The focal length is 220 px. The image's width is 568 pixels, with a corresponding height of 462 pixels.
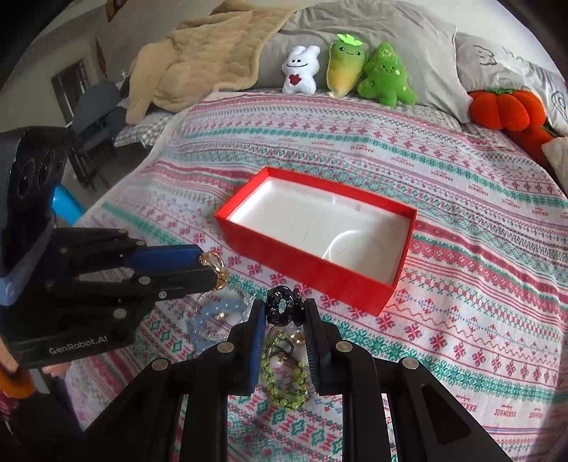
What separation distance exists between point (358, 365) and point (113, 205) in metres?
0.511

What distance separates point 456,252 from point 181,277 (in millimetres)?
264

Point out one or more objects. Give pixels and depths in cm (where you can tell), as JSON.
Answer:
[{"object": "beige blanket", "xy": [199, 53]}, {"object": "white liner", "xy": [319, 231], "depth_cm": 20.8}, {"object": "green bead bracelet", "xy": [284, 376]}, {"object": "black beaded bracelet", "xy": [283, 306]}]

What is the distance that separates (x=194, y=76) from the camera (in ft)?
2.120

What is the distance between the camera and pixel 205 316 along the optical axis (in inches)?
8.11

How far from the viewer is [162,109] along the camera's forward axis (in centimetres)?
80.4

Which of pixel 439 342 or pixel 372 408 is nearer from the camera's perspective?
pixel 372 408

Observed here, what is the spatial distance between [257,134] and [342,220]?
1.039 feet

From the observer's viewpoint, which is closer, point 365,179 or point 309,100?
point 365,179

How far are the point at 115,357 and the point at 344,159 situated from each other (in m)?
0.410

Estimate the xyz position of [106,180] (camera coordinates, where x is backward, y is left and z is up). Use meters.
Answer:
(-1.273, 1.451, 0.567)

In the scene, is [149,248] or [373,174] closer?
[149,248]

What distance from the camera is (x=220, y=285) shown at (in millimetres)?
145

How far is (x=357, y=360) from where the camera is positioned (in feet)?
0.221

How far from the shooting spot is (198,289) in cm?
12.8

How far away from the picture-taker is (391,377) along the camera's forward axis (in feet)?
0.204

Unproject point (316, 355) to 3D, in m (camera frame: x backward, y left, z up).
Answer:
(-0.076, -0.012, -0.040)

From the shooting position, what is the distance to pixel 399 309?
180 mm
